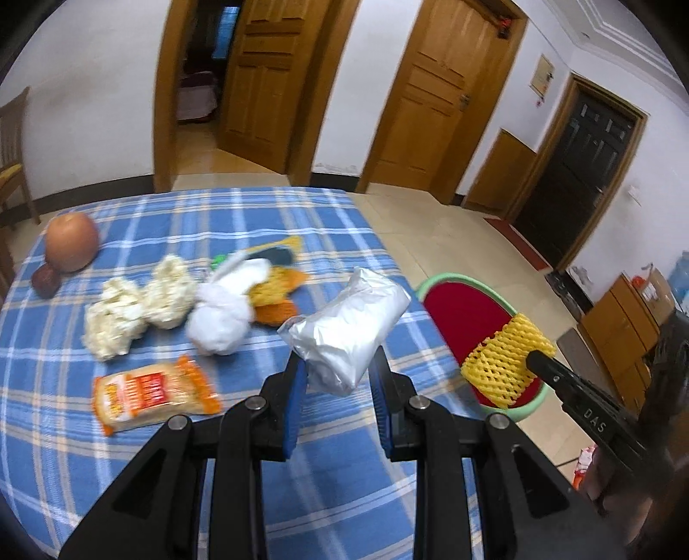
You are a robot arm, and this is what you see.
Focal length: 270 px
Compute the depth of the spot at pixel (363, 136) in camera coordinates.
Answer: about 149.0 centimetres
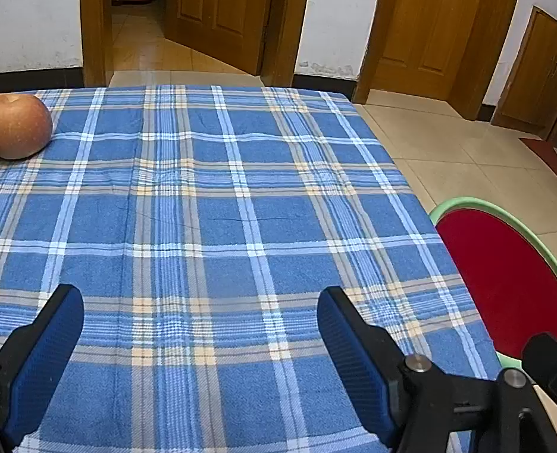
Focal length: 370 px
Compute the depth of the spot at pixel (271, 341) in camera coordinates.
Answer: about 23.1 centimetres
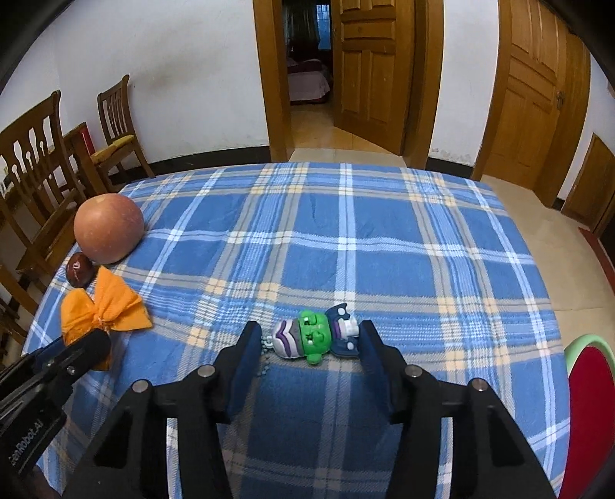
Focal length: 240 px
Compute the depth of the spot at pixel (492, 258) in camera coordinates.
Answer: about 15.1 centimetres
